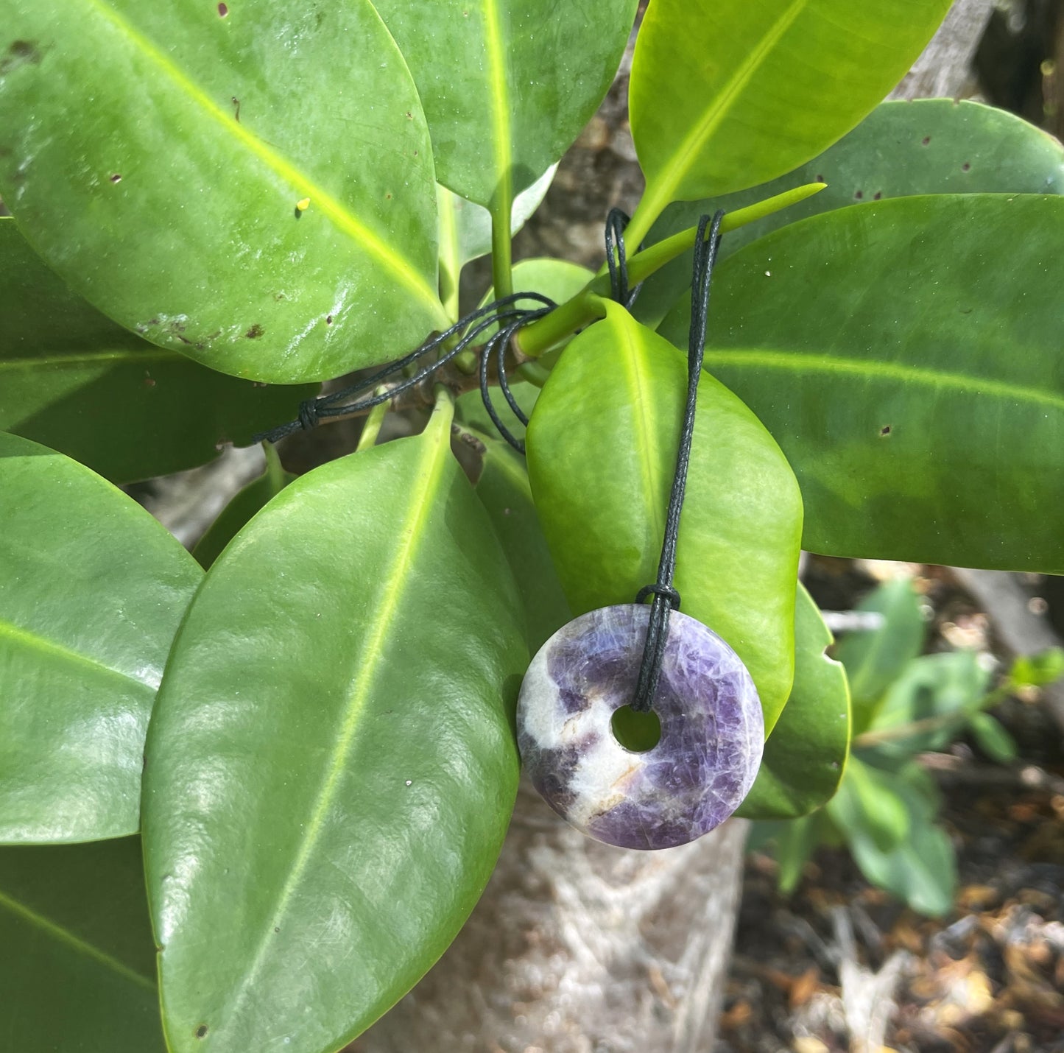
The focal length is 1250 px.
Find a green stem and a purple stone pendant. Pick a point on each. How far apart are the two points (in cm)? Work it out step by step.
Green stem: pixel (640, 272), depth ≈ 24.0 cm
Purple stone pendant: pixel (681, 708), depth ≈ 19.4 cm
Gap in the image plane ≈ 7.7 cm
Depth gap = 24.0 - 19.4 = 4.6 cm
Straight-line distance = sqrt(gap in the image plane^2 + depth gap^2) = sqrt(7.7^2 + 4.6^2) = 9.0 cm
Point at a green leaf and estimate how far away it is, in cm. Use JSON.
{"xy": [632, 485], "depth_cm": 19.6}
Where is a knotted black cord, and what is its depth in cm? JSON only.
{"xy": [682, 459], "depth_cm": 19.4}
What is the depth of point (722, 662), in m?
0.191
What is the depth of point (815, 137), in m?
0.218
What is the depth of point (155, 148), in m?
0.184
